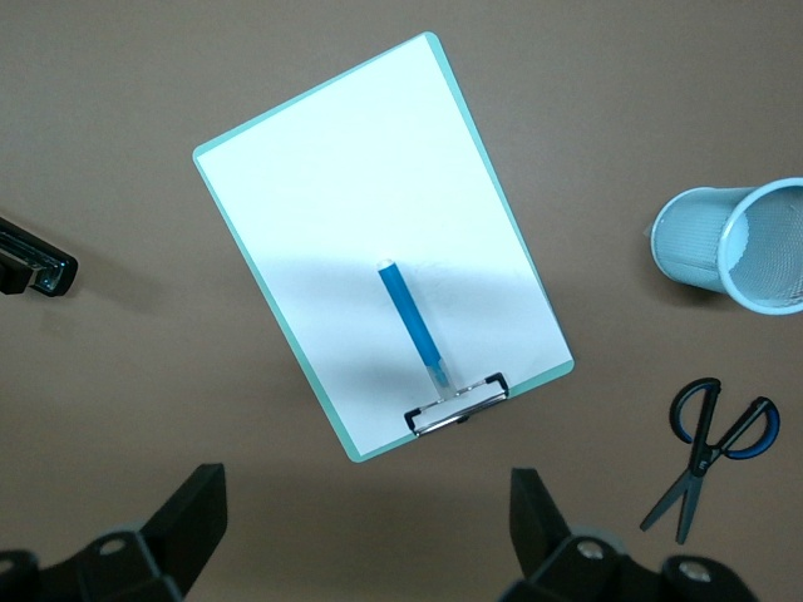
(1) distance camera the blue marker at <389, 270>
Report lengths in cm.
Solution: Roughly 40.4cm.
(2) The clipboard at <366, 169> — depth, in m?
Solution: Around 0.403m.
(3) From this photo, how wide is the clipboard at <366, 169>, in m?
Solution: That'd be about 0.222m.
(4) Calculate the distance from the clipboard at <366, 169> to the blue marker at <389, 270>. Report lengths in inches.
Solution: approx 3.4in
